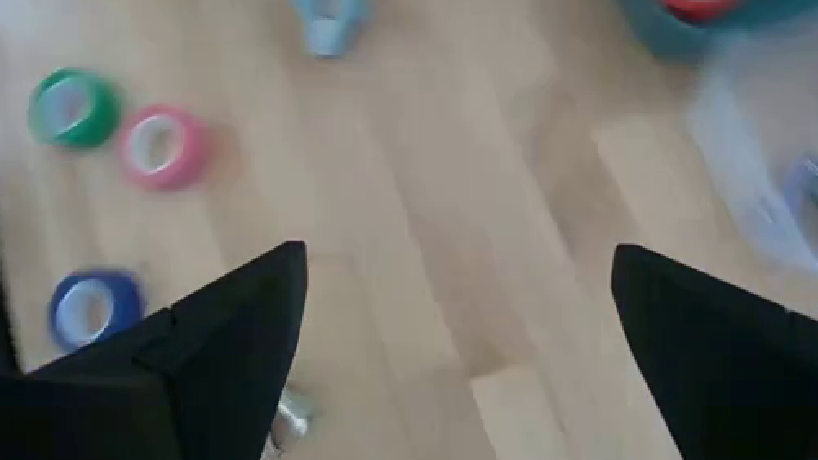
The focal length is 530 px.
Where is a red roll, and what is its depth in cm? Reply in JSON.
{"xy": [162, 137], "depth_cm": 40.2}
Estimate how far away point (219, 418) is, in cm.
6.9
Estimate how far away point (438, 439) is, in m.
0.347
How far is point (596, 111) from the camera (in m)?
0.362
